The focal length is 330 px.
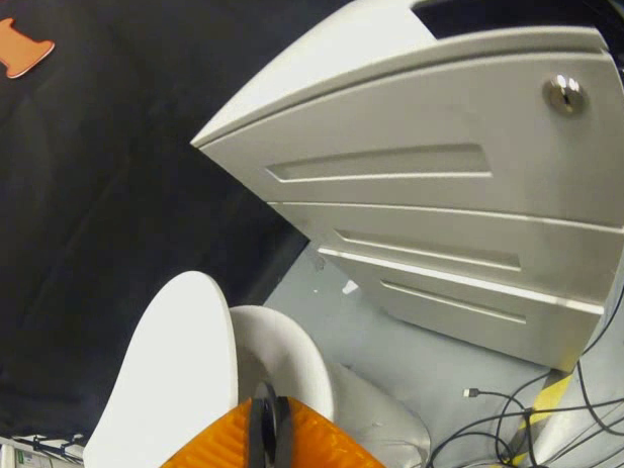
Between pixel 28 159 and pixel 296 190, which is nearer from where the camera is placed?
pixel 296 190

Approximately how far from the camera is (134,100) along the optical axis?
2.738ft

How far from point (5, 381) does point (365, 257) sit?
1.279m

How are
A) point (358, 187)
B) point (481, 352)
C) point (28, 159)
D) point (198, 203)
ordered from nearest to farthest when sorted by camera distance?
1. point (358, 187)
2. point (481, 352)
3. point (28, 159)
4. point (198, 203)

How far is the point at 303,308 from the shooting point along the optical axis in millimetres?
1036

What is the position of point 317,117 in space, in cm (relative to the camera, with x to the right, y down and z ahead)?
(0.6, -9.7, 22.8)

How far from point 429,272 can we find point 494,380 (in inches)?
15.13

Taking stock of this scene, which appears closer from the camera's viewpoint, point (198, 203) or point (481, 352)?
point (481, 352)

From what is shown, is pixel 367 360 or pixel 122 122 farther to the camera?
pixel 122 122

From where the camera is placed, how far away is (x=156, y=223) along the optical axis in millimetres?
975

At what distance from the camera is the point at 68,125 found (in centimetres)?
72.4

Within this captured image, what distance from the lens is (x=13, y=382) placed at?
0.692m

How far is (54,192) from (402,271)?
3.059 ft

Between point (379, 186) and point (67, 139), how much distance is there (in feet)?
3.020

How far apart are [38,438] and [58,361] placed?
49.7 centimetres

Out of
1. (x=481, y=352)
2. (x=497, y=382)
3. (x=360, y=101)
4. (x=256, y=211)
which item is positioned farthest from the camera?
(x=256, y=211)

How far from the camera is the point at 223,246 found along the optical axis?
3.783ft

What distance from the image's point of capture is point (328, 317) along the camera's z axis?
36.66 inches

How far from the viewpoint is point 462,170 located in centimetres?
20.1

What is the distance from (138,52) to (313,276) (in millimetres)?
1051

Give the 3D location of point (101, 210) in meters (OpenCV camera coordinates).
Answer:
(-0.622, -0.098, 0.850)

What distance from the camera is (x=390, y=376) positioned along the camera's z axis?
0.675 metres

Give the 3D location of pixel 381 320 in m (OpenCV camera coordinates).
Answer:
(0.181, 0.246, 0.798)
